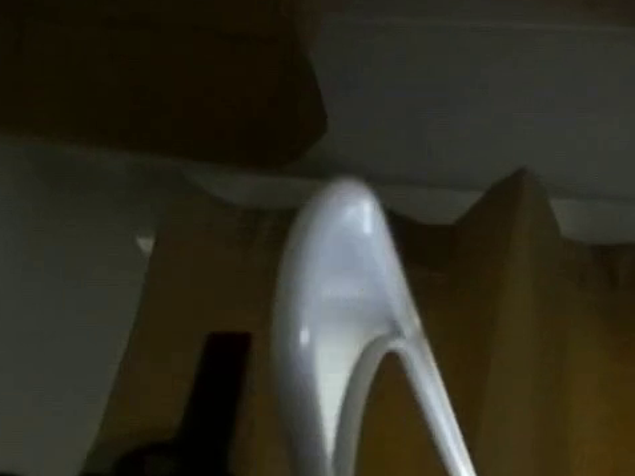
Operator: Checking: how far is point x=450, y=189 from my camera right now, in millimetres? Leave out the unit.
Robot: 1488
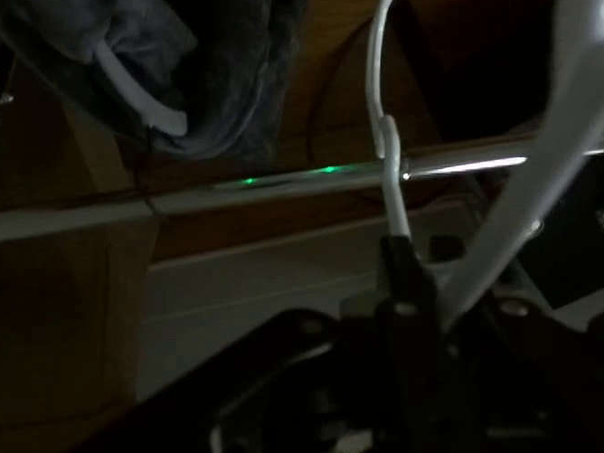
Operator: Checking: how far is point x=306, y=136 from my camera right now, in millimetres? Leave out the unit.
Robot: 1487
